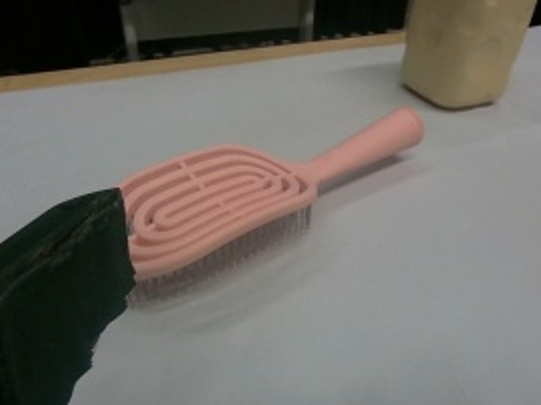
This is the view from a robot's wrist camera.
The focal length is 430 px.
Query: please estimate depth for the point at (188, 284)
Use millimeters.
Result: Roughly 220 mm.
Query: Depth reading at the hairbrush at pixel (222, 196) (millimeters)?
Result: Roughly 224 mm.
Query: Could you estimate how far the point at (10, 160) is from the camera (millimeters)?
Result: Roughly 304 mm.
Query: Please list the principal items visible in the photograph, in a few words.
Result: Pink hairbrush, beige container, dark green object, white tabletop
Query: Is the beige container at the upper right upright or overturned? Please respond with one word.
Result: Upright
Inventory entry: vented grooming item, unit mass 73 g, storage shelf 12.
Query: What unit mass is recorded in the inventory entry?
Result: The recorded unit mass is 73 g.
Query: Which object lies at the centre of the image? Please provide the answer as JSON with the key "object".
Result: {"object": "hairbrush"}
